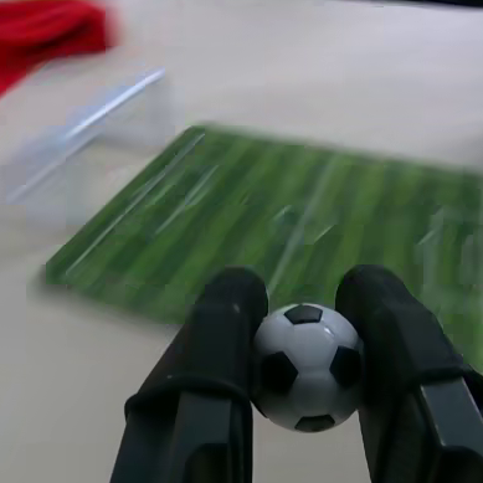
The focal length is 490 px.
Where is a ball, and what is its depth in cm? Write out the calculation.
Pixel: (307, 345)
Edges: (305, 431), (311, 305)
Size in pixels = √((311 − 305)² + (431 − 305)²) = 126 px
Physical size ≈ 2.1 cm
Depth = focal length × physical size ÷ size in pixels = 490 × 2.1 ÷ 126 = 8.2 cm
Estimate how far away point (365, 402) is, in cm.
7.7
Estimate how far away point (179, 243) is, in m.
0.29
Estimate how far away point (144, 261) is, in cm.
27.7
